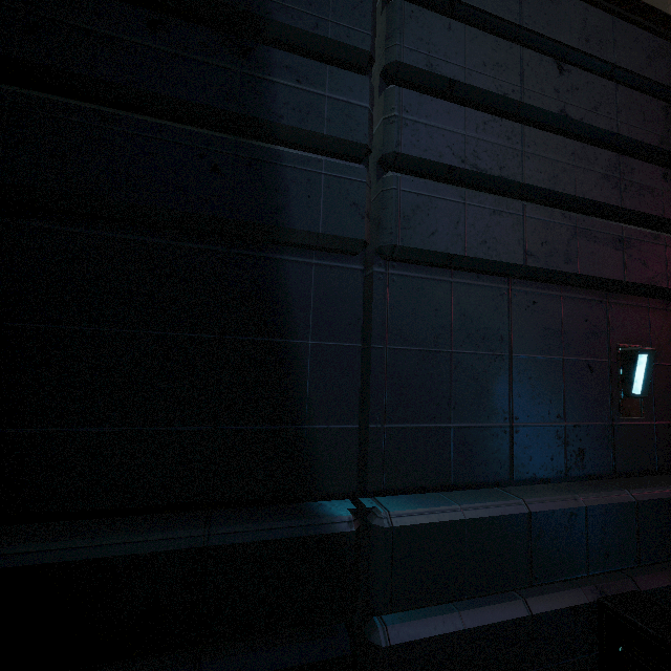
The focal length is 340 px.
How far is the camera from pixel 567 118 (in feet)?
13.0

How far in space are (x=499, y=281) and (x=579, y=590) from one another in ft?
11.0

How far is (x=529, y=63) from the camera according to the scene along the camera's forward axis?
3.83 meters

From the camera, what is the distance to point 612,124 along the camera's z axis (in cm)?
416

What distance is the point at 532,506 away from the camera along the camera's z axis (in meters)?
3.37

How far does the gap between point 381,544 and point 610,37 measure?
21.5 feet

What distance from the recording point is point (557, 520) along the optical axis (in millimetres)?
3408

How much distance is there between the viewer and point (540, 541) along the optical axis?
3.33 meters

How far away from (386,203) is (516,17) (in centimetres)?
293

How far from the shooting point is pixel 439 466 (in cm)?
331

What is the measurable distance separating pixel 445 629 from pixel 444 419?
1807mm

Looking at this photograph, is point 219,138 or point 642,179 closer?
point 219,138

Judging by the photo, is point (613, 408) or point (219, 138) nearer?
point (219, 138)

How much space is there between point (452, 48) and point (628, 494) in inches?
207

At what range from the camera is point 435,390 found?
3.37 metres

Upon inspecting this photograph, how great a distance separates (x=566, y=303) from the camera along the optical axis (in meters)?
3.98

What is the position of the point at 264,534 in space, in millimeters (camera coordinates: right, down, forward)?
(-552, 1550, 2617)

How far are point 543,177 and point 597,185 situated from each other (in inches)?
32.3

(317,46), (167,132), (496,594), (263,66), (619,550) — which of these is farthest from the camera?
(619,550)

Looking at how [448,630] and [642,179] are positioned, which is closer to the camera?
[448,630]

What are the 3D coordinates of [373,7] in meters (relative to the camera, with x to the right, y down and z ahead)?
(0.38, -3.24, 3.32)

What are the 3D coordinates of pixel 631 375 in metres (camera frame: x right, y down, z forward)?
(3.55, 0.48, 4.02)

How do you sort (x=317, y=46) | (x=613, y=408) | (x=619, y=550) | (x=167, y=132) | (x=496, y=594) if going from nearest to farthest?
(x=167, y=132), (x=317, y=46), (x=496, y=594), (x=619, y=550), (x=613, y=408)
